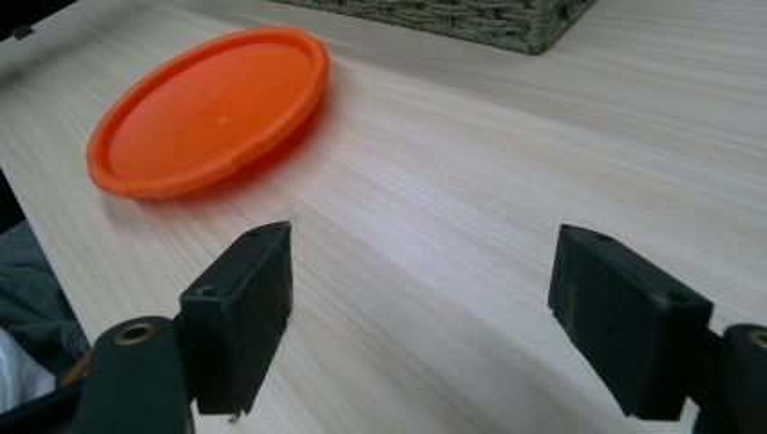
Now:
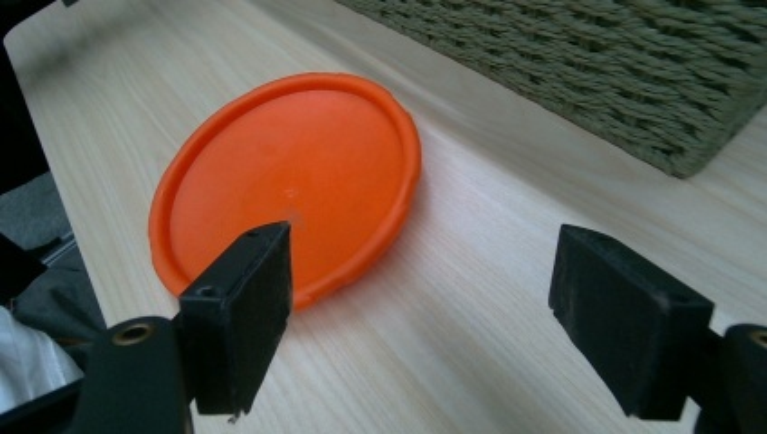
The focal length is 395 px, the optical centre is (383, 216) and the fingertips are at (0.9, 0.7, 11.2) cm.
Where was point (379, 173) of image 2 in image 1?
[296, 88]
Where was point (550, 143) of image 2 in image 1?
[438, 53]
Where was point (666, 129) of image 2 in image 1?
[513, 11]
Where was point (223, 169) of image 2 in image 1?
[158, 113]
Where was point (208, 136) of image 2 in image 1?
[143, 93]
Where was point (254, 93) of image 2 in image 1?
[182, 56]
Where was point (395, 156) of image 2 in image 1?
[309, 74]
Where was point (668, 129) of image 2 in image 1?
[514, 10]
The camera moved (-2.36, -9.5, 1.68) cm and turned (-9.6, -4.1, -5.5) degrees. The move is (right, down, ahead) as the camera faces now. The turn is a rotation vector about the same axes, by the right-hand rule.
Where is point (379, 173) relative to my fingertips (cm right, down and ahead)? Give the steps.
Same point in image 1: (296, 88)
Lens distortion: small
Without the rotation = (296, 88) rotated by (9.6, 4.1, 5.5) degrees = (337, 5)
Disparity in y = 5 - 173 = -168 px
Pixels from centre = 5 - 216 = -211 px
Depth = (focal length × move down - pixels from centre × move ahead) / disparity = (395 × (-9.5) - (-211) × 1.68) / (-168) = (-3752.5 - (-354.48)) / (-168) = -3398.02 / (-168) = 20.2 cm
Right of the camera = (x - centre x) × depth / focal length = (379 - 383) × 20.2 / 395 = -0.2 cm
Down from the camera = (y - centre y) × depth / focal length = (173 - 216) × 20.2 / 395 = -2.2 cm
Offset = (right, down, depth) - fingertips = (-0.2, -2.2, 20.2) - (0.9, 0.7, 11.2) = (-1.1, -2.9, 9.0) cm
Between the fingers? no
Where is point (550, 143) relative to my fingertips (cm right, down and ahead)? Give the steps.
Same point in image 1: (438, 53)
Lens distortion: small
Without the rotation = (438, 53) rotated by (9.6, 4.1, 5.5) degrees = (494, -26)
Disparity in y = -26 - 143 = -169 px
Pixels from centre = -26 - 216 = -242 px
Depth = (focal length × move down - pixels from centre × move ahead) / disparity = (395 × (-9.5) - (-242) × 1.68) / (-169) = (-3752.5 - (-406.56)) / (-169) = -3345.94 / (-169) = 19.8 cm
Right of the camera = (x - centre x) × depth / focal length = (550 - 383) × 19.8 / 395 = 8.4 cm
Down from the camera = (y - centre y) × depth / focal length = (143 - 216) × 19.8 / 395 = -3.7 cm
Offset = (right, down, depth) - fingertips = (8.4, -3.7, 19.8) - (0.9, 0.7, 11.2) = (7.5, -4.4, 8.6) cm
Between the fingers? no
